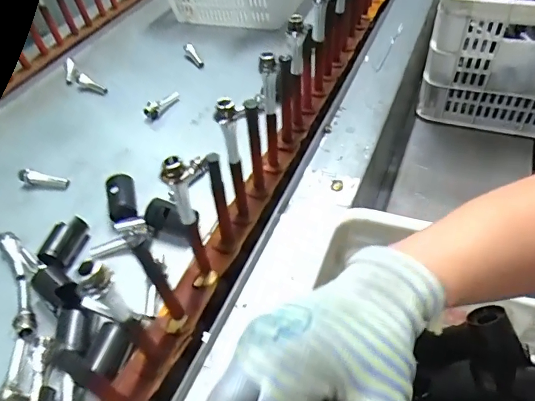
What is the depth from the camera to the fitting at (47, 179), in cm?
66.3
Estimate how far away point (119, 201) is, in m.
0.595
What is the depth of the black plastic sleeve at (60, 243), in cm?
56.1
